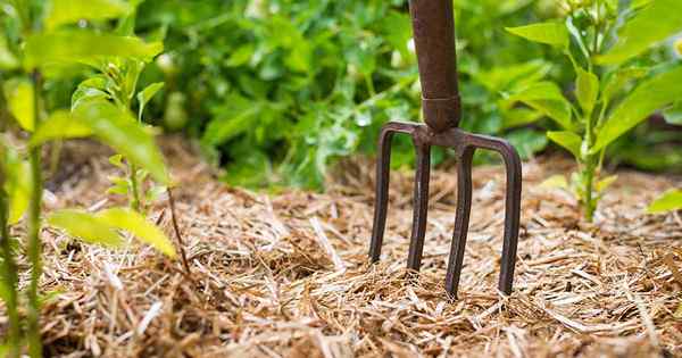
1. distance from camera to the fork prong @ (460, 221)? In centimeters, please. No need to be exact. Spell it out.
One hundred thirty-one centimetres
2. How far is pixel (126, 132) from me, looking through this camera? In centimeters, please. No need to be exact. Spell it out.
One hundred three centimetres
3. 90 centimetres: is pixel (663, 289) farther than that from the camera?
Yes
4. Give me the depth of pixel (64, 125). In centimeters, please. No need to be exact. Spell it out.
One hundred four centimetres
